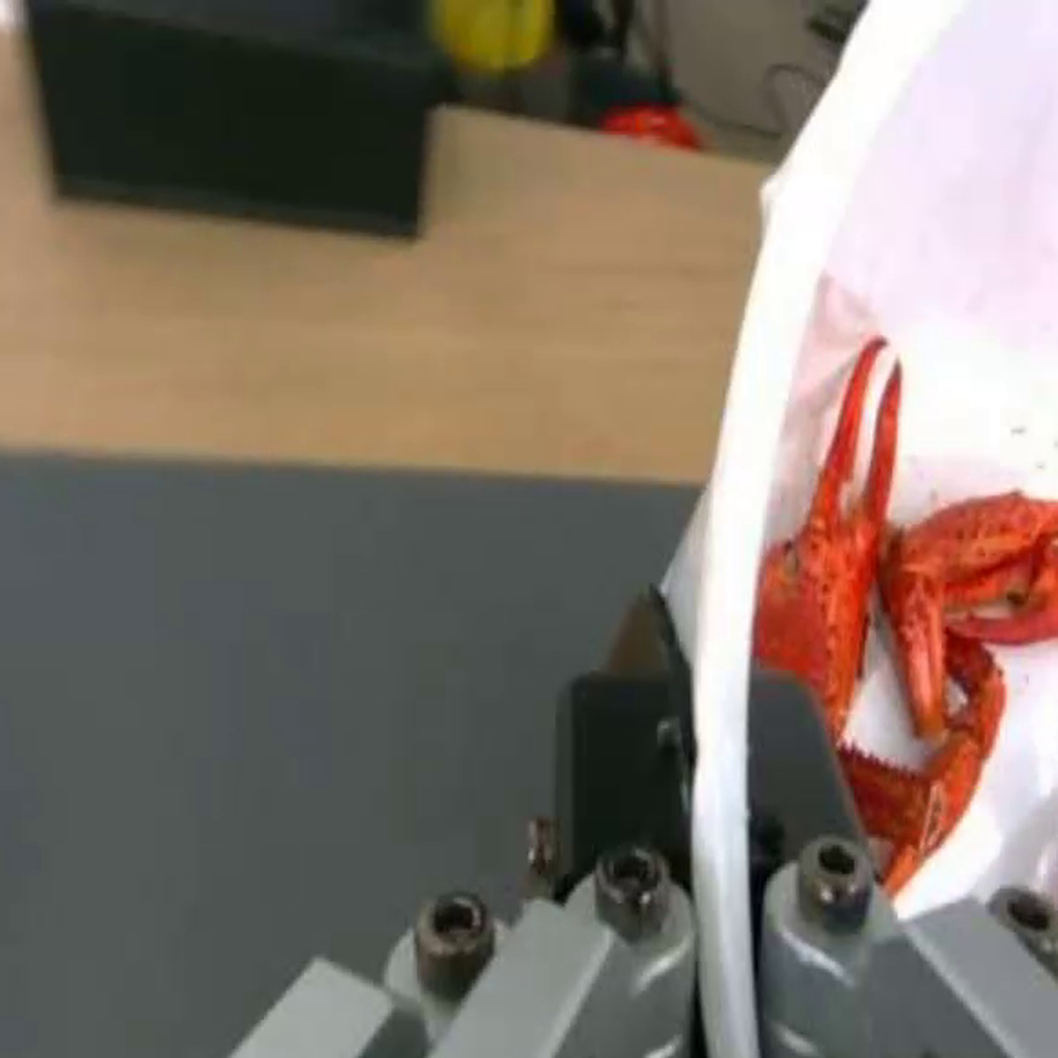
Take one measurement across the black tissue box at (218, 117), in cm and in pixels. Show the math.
Physical size ≈ 19.1 cm
Edge pixels: (44, 117), (427, 117)
Size in the image = 427 − 44 = 383 px
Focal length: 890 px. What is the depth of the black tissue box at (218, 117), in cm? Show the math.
Depth = focal length × physical size ÷ size in the image = 890 × 19.1 ÷ 383 = 44.4 cm
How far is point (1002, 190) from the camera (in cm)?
17.9
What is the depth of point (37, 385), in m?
0.43
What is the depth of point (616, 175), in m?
0.66
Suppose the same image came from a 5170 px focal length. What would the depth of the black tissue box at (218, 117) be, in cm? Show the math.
Depth = focal length × physical size ÷ size in the image = 5170 × 19.1 ÷ 383 = 257.8 cm
